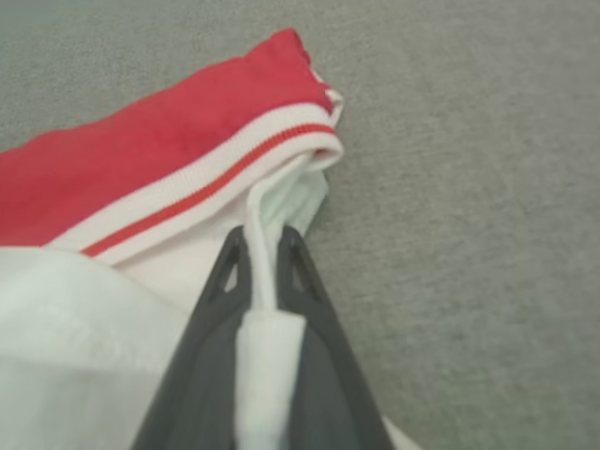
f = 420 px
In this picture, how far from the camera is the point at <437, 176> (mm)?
around 123 mm
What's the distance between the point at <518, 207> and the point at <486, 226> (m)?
around 0.011 m
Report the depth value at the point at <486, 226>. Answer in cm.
around 11.3 cm
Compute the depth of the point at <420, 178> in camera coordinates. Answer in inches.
around 4.8 in
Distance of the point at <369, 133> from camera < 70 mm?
no
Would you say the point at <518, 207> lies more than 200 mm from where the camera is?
no
